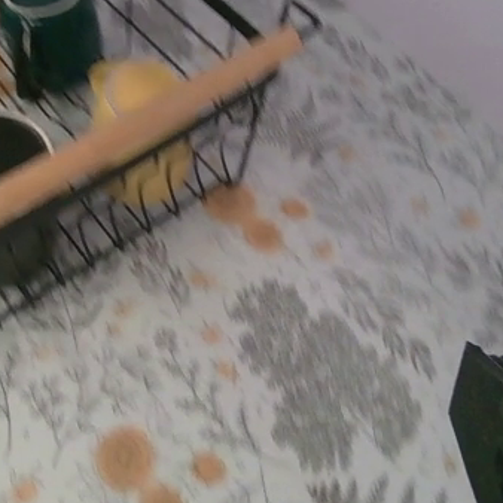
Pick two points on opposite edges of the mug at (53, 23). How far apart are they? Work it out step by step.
Real span: about 7.9 cm
Edge pixels: (6, 35), (95, 13)
Span in the image = sqrt((95 - 6)^2 + (35 - 13)^2) = 92 px
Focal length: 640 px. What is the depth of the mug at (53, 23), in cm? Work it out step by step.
Distance = focal length * real span / span in the image = 640 * 7.9 / 92 = 55.0 cm
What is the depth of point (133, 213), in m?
0.511
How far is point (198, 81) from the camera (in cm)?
35.6
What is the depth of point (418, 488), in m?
0.412
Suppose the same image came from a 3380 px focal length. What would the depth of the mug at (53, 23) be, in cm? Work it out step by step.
Distance = focal length * real span / span in the image = 3380 * 7.9 / 92 = 290.2 cm
